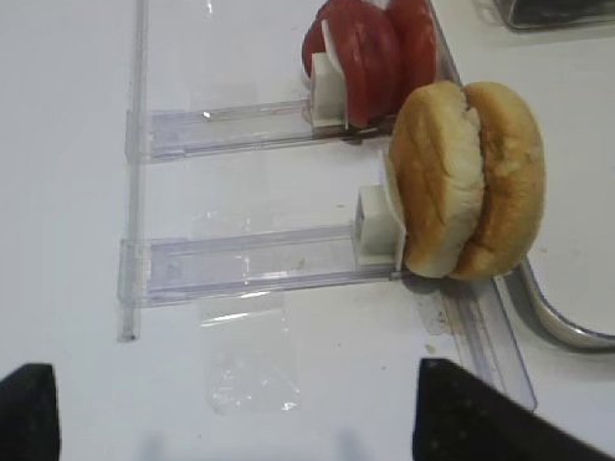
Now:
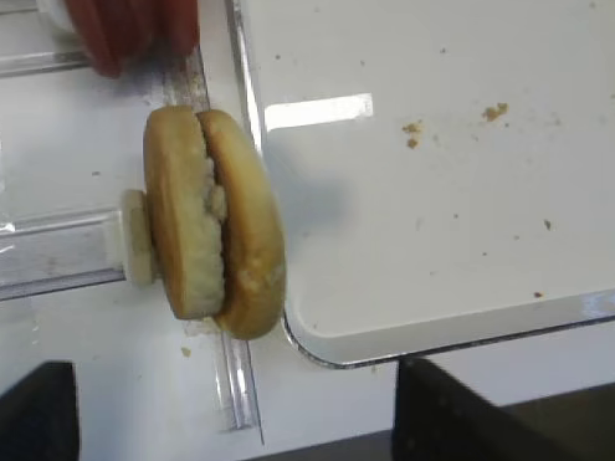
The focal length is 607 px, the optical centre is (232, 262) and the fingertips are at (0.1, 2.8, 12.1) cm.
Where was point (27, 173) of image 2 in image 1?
[285, 204]
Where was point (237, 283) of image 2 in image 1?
[496, 181]
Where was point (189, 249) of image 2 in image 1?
[450, 141]
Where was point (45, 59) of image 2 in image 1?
[305, 133]
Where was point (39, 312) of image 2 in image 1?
[288, 306]
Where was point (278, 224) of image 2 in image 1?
[532, 115]
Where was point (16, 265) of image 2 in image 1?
[272, 264]
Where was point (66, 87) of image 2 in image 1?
[320, 154]
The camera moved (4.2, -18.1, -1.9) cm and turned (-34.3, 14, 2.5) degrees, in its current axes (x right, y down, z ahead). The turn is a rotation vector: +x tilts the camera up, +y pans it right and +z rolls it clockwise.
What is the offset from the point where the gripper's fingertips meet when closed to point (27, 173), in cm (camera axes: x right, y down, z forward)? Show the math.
Same point in image 1: (285, 204)
Lens distortion: small
Without the rotation = (285, 204) rotated by (34.3, -14, -2.5) degrees = (111, -248)
Disparity in y = -248 − 173 = -421 px
Pixels from centre = -248 − 262 = -510 px
Depth = (focal length × move down − pixels from centre × move ahead) ÷ disparity = (607 × (-18.1) − (-510) × (-1.9)) ÷ (-421) = (-10986.7 − 969) ÷ (-421) = -11955.7 ÷ (-421) = 28.4 cm
Right of the camera = (x − centre x) × depth ÷ focal length = (27 − 232) × 28.4 ÷ 607 = -9.6 cm
Down from the camera = (y − centre y) × depth ÷ focal length = (173 − 262) × 28.4 ÷ 607 = -4.2 cm
From the fingertips = (right, down, depth) − fingertips = (-9.6, -4.2, 28.4) − (0.1, 2.8, 12.1) = (-9.7, -7.0, 16.3) cm
Is that point where the fingertips would close? no
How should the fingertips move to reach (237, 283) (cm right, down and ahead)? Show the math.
Same point in image 1: (496, 181)
Lens distortion: small
Without the rotation = (496, 181) rotated by (34.3, -14, -2.5) degrees = (370, -267)
Disparity in y = -267 − 283 = -550 px
Pixels from centre = -267 − 262 = -529 px
Depth = (focal length × move down − pixels from centre × move ahead) ÷ disparity = (607 × (-18.1) − (-529) × (-1.9)) ÷ (-550) = (-10986.7 − 1005.1) ÷ (-550) = -11991.8 ÷ (-550) = 21.8 cm
Right of the camera = (x − centre x) × depth ÷ focal length = (237 − 232) × 21.8 ÷ 607 = 0.2 cm
Down from the camera = (y − centre y) × depth ÷ focal length = (283 − 262) × 21.8 ÷ 607 = 0.8 cm
From the fingertips = (right, down, depth) − fingertips = (0.2, 0.8, 21.8) − (0.1, 2.8, 12.1) = (0.1, -2.0, 9.7) cm
Is that point where the fingertips would close? no
